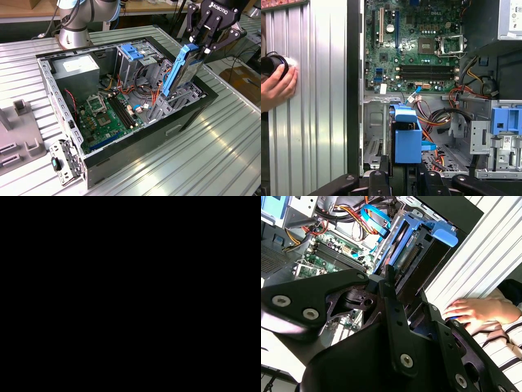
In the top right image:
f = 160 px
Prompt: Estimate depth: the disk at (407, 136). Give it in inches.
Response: about 4.6 inches

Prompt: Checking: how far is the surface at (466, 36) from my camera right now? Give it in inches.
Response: about 15.4 inches

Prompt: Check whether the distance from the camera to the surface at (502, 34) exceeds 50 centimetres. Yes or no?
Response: no

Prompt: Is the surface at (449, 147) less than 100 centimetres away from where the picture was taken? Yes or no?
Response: yes

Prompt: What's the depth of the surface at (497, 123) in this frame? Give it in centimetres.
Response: about 27.2 centimetres

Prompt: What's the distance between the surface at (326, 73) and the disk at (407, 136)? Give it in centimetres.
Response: about 38.5 centimetres

